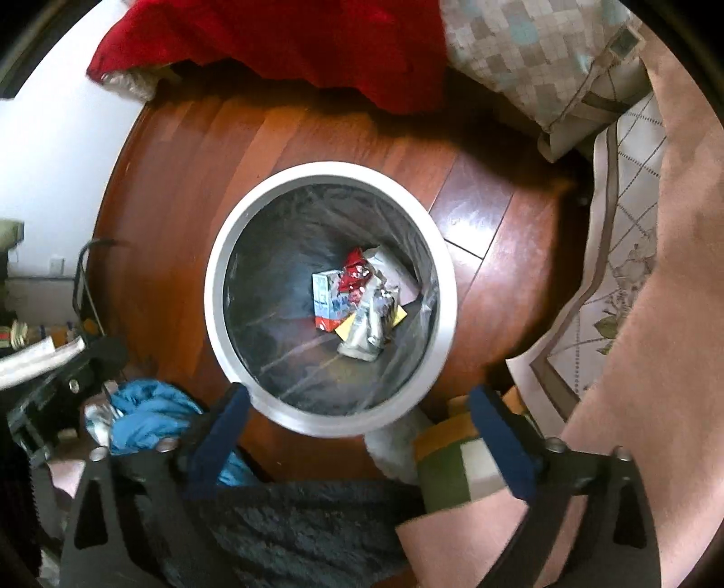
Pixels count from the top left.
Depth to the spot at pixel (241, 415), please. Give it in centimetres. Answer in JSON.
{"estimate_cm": 10.2}
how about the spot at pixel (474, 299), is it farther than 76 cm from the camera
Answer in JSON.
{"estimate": false}
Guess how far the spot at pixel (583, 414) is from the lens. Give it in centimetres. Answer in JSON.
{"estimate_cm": 12.8}
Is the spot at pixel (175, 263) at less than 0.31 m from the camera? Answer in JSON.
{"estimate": false}
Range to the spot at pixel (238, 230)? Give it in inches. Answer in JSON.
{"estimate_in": 10.3}
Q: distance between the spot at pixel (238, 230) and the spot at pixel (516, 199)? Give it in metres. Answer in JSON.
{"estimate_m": 0.439}
